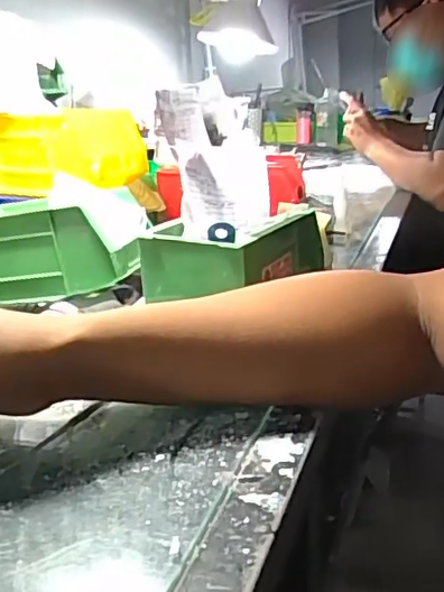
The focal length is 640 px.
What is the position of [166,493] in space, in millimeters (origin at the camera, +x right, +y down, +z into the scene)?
(-29, 104, 344)

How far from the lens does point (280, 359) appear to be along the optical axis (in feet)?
1.327

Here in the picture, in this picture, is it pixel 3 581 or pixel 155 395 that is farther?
pixel 155 395

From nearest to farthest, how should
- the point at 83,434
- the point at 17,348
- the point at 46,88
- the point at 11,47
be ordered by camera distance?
the point at 17,348, the point at 83,434, the point at 11,47, the point at 46,88

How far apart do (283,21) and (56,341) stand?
2.225 meters

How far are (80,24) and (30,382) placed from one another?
109.5cm

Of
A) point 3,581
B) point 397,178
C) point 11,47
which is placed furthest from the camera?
point 397,178

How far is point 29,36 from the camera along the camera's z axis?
77.1cm

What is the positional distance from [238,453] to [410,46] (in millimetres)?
1122

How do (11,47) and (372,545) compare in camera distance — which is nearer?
(11,47)

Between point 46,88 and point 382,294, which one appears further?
point 46,88

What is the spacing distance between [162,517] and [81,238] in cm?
29.7

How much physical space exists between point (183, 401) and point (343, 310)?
0.121 m

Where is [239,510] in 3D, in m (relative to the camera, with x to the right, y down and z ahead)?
(0.009, 0.110, 0.331)

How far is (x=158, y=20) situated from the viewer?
1.576 meters

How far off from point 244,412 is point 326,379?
5.7 centimetres

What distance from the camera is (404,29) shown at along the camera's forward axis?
1.246m

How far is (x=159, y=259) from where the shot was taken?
52.4 cm

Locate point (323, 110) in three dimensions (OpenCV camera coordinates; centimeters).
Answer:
(28.5, -52.0, 177.1)

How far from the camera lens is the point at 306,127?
1780mm

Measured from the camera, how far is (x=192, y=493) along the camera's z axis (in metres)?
0.341

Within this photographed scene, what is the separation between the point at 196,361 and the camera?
1.296 feet

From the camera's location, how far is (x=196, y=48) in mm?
1673
